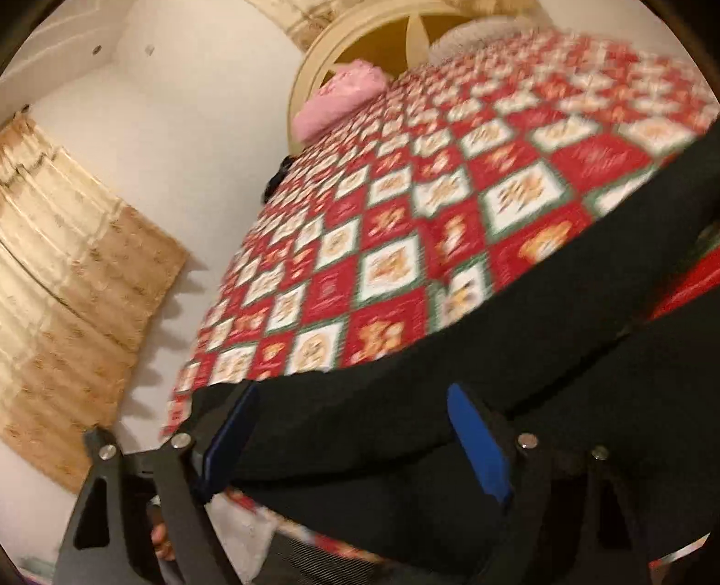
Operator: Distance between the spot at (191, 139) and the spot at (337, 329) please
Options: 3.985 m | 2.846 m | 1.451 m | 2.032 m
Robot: 2.032 m
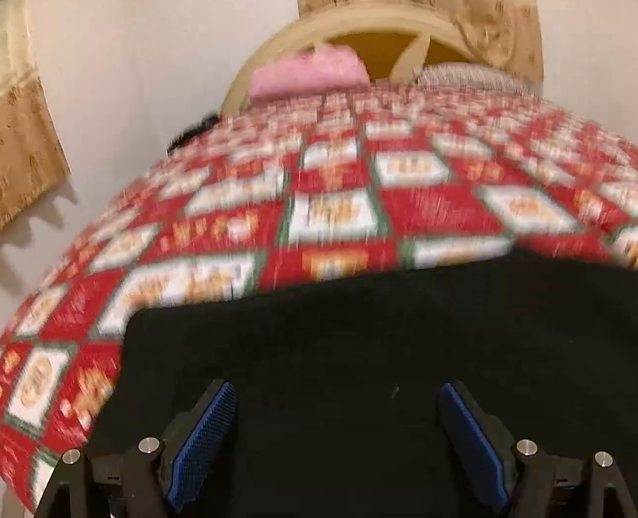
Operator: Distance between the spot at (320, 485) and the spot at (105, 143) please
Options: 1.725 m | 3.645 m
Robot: 1.725 m
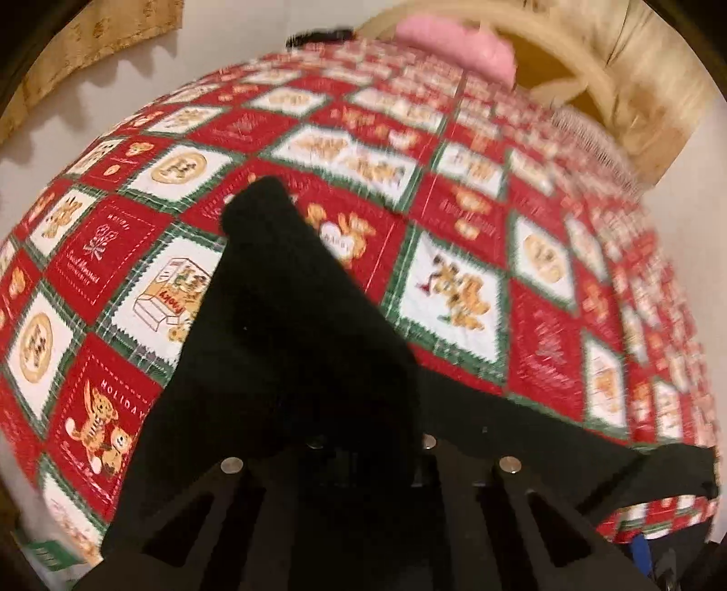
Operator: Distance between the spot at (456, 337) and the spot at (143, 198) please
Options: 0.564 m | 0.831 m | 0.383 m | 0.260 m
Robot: 0.260 m
